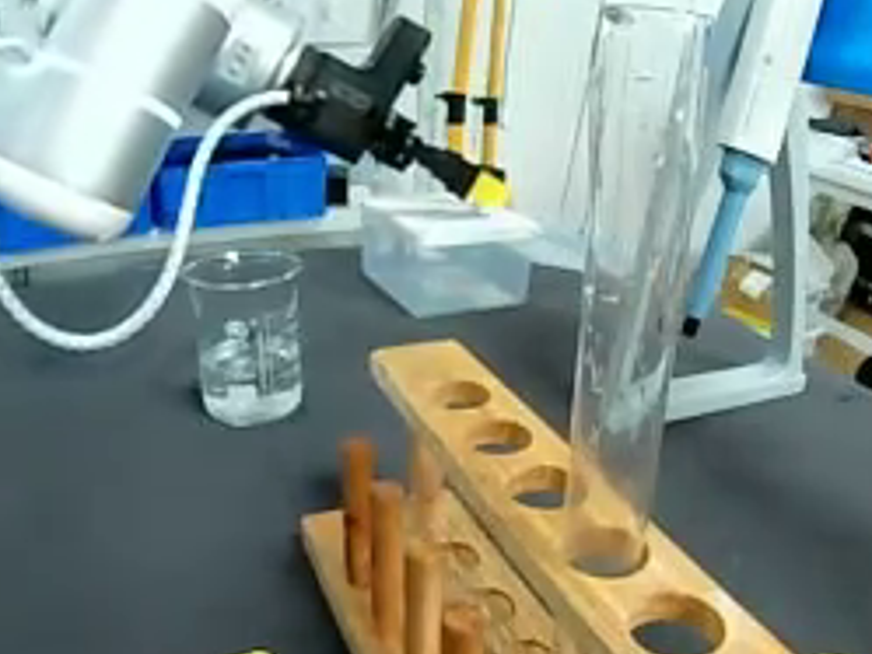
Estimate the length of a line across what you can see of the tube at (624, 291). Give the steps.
Actual size ≈ 2.1 cm
Opposite edges: (583, 289), (684, 295)
Apparent size = √((684 - 583)² + (295 - 289)²) = 101 px
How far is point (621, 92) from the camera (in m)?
0.129
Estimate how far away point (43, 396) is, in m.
0.386
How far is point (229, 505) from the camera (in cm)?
31.8
